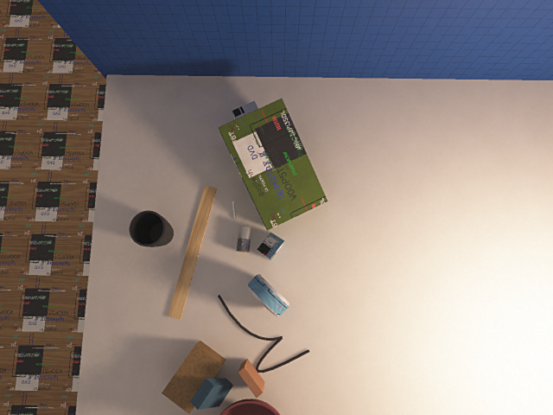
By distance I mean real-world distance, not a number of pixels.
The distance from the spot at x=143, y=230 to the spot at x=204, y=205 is 130mm.
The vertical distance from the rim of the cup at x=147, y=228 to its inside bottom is 86mm.
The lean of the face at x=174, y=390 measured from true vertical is 90°.
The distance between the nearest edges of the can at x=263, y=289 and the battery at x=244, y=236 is 50mm.
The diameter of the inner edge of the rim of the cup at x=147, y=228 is 58mm.
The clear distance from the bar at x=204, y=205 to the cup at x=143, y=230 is 33mm.
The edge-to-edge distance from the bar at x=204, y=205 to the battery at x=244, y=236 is 67mm.
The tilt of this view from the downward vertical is 10°.
